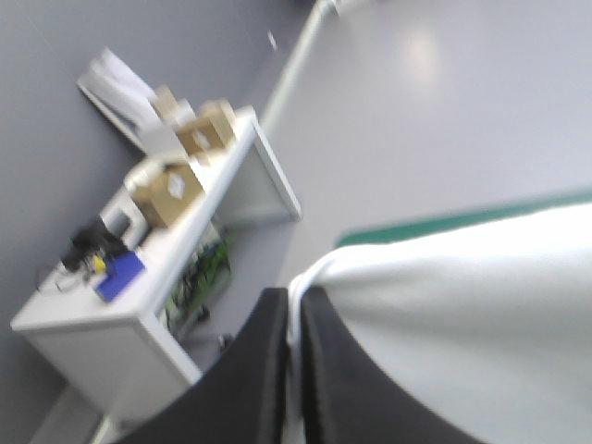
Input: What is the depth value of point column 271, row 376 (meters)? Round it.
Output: 0.08 meters.
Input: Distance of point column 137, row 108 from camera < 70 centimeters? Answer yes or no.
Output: No.
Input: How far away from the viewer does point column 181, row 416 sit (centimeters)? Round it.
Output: 6 centimeters.
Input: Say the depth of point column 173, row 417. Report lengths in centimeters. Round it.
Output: 6 centimeters.
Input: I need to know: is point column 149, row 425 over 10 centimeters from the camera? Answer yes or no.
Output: No.
